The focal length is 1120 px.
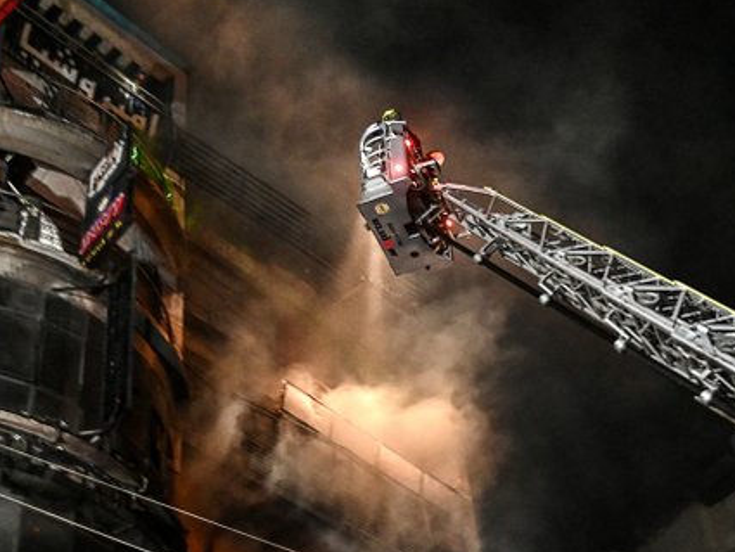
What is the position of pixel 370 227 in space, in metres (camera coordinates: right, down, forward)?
(0.05, -0.73, 16.97)

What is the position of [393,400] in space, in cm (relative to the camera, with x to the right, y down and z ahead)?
(87, 422, 3774)

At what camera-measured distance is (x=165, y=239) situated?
2851 centimetres

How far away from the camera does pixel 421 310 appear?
40461 millimetres

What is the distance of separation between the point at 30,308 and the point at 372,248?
64.1 ft

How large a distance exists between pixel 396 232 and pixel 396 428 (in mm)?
21208

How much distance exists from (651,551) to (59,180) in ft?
84.7

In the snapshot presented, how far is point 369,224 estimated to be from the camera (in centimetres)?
1672

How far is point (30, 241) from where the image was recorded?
23.2 m

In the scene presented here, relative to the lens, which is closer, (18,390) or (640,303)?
(640,303)

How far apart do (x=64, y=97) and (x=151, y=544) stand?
16552mm

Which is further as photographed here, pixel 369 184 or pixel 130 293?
pixel 130 293

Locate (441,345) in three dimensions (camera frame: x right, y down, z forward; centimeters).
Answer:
(266, 248, 3999)

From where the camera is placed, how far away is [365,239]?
133 feet

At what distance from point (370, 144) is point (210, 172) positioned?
809 inches

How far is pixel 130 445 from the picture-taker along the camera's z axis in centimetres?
2187

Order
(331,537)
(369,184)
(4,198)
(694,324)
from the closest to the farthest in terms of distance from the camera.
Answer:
(694,324) → (369,184) → (4,198) → (331,537)

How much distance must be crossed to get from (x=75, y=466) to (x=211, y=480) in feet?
31.8

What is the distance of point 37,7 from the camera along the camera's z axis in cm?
3409

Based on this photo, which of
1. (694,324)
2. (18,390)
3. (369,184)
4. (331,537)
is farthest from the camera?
(331,537)

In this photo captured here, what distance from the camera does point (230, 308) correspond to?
113 feet

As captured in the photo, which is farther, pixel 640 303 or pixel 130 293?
pixel 130 293

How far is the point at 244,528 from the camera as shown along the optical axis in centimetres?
2983
